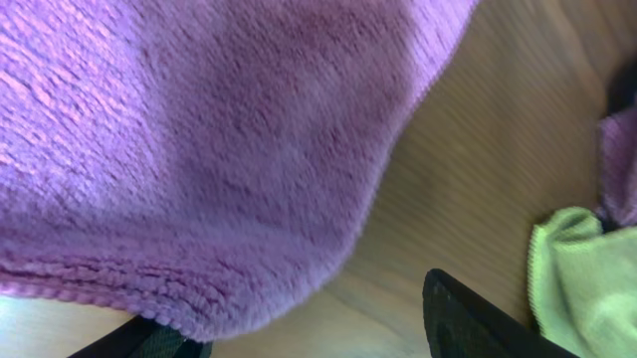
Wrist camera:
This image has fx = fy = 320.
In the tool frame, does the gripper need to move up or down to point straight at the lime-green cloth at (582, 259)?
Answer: down
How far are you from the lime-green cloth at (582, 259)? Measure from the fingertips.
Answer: approx 186 millimeters
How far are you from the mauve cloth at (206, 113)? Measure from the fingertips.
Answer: approx 64 millimeters
